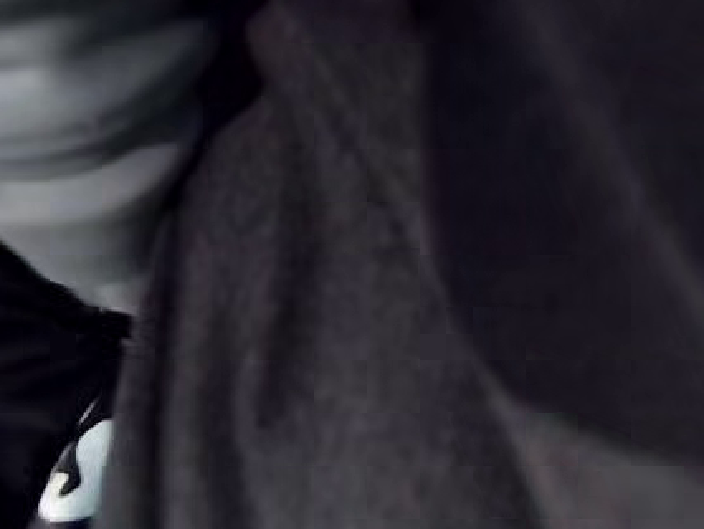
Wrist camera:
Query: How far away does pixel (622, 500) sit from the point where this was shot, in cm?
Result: about 5.3 centimeters
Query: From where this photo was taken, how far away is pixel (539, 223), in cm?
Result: about 6.4 centimeters
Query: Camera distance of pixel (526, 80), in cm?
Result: about 7.1 centimeters
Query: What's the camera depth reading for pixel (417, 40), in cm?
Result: about 7.3 centimeters
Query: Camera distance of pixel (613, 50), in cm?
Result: about 7.0 centimeters
